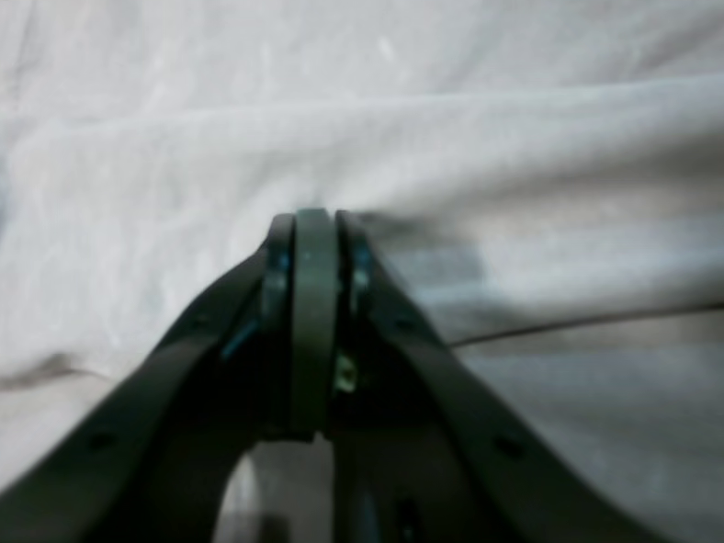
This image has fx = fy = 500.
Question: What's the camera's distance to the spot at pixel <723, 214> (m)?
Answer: It's roughly 0.129 m from the lens.

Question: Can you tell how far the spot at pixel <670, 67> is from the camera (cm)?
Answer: 13.9 cm, roughly.

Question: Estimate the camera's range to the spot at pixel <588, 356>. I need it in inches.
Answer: It's about 5.1 in away.

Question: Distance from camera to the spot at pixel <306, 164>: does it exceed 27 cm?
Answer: no

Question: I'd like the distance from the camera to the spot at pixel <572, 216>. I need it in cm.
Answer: Maybe 13.5 cm.

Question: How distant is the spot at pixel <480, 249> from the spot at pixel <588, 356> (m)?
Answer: Somewhere around 0.037 m.

